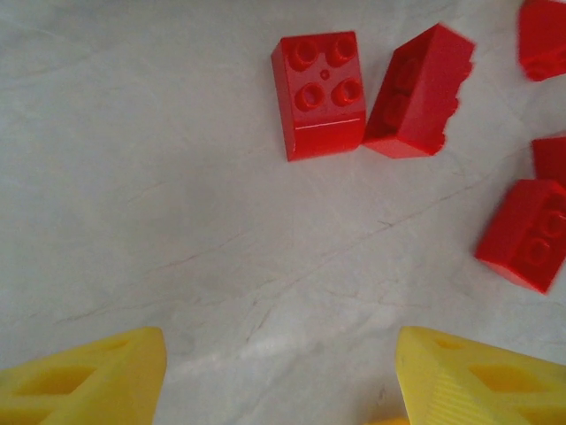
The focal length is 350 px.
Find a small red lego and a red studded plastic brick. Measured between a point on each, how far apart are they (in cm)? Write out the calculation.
Small red lego: at (549, 150), depth ≈ 17.7 cm
Red studded plastic brick: at (317, 74), depth ≈ 13.6 cm
Difference in the image plane ≈ 12.7 cm
Depth difference = 17.7 - 13.6 = 4.1 cm
Total distance = √(difference in the image plane² + depth difference²) = √(12.7² + 4.1²) = 13.3 cm
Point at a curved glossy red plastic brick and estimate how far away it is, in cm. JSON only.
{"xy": [522, 245], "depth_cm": 16.7}
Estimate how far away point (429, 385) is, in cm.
7.4
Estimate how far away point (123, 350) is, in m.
0.075
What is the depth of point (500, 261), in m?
0.166
